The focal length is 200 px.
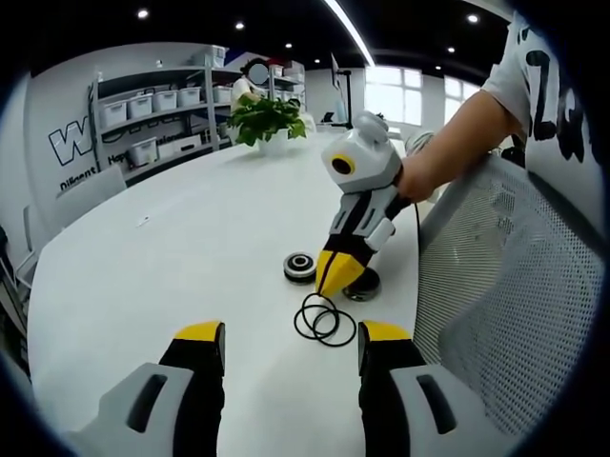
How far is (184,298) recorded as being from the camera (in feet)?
0.715

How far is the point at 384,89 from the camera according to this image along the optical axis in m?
3.808

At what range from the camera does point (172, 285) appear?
23.7cm

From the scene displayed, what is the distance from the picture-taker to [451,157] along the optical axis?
20.7 cm

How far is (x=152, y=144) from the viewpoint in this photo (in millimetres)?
1621

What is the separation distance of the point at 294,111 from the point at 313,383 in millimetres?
917

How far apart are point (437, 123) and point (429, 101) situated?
59.3 centimetres

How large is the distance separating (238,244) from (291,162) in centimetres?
52.8

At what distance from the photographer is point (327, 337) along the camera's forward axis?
6.98 inches

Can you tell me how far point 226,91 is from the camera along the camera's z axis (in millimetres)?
2096

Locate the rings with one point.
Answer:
[324, 321]

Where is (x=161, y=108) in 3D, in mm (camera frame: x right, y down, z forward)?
(-1454, -1297, 1433)

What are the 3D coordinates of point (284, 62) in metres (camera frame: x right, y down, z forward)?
(-0.343, -3.651, 3.194)

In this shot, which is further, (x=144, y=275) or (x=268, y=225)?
(x=268, y=225)

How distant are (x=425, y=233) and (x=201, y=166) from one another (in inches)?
37.89

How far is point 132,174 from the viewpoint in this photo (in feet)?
4.798

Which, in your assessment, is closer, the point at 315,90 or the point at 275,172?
the point at 275,172

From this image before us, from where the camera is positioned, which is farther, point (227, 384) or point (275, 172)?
point (275, 172)
